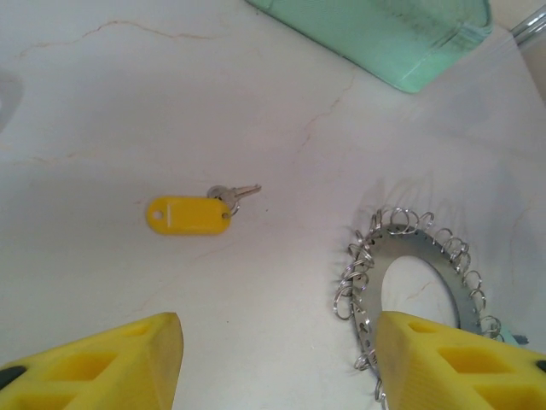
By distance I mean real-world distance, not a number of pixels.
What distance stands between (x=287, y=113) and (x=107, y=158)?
0.464 ft

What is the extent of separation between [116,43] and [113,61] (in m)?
0.02

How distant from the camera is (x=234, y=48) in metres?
0.27

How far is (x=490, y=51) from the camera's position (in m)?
0.56

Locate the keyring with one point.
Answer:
[380, 260]

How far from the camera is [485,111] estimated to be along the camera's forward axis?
18.14 inches

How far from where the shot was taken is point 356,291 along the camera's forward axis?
23.7 centimetres

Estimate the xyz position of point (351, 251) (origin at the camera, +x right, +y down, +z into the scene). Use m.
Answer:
(0.058, 0.035, 0.250)

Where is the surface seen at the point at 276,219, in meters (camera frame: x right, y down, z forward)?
(0.002, 0.010, 0.227)

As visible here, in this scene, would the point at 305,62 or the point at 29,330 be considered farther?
the point at 305,62

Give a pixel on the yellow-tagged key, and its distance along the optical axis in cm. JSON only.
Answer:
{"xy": [188, 216], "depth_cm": 19.2}

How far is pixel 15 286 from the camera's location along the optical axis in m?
0.15

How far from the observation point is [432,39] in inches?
12.03

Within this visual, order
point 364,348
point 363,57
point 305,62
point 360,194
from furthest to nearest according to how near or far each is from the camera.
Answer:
point 363,57 > point 305,62 > point 360,194 > point 364,348

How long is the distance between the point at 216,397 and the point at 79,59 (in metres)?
0.21

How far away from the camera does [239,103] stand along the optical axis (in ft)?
0.81

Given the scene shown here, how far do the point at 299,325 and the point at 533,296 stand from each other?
0.972 ft

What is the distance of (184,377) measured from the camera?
16.5 cm

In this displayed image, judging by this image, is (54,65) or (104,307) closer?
(104,307)
